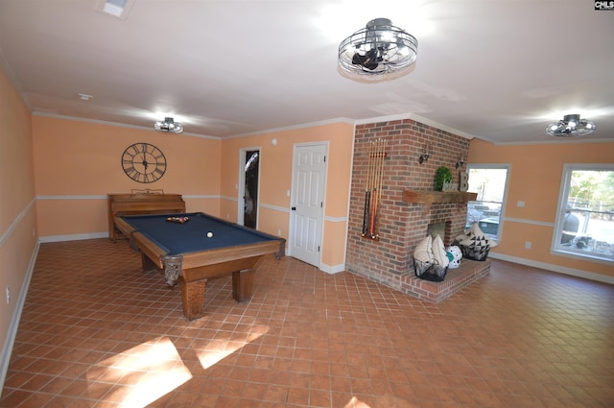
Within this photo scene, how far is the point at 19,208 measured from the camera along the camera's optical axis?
119 inches

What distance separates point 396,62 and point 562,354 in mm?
3070

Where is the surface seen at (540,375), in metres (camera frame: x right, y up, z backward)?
(1.93, -1.42, -2.21)

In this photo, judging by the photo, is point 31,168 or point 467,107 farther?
point 31,168

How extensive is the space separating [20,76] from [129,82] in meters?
1.11

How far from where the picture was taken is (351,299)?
11.1ft

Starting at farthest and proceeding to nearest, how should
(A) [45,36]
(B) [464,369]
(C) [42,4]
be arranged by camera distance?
1. (B) [464,369]
2. (A) [45,36]
3. (C) [42,4]

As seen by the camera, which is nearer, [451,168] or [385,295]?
[385,295]

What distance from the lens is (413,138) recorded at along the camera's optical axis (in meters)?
3.71

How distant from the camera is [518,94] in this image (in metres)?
2.59

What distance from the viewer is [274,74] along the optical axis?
2.40 meters

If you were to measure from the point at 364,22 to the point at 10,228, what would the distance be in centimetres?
339

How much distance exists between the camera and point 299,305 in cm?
314

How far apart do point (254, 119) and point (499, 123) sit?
3.67m

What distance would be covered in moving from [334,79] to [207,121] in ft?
10.4

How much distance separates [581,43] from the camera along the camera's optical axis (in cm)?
161

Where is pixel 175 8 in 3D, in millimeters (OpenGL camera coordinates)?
(-736, 1092, -1494)

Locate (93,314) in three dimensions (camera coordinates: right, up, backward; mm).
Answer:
(-2153, -1113, -2701)

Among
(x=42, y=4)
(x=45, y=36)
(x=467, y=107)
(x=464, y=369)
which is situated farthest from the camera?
(x=467, y=107)

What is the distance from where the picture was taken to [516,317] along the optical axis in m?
3.17

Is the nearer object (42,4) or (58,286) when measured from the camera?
(42,4)

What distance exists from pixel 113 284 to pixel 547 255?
7244 mm

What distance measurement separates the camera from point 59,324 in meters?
2.49
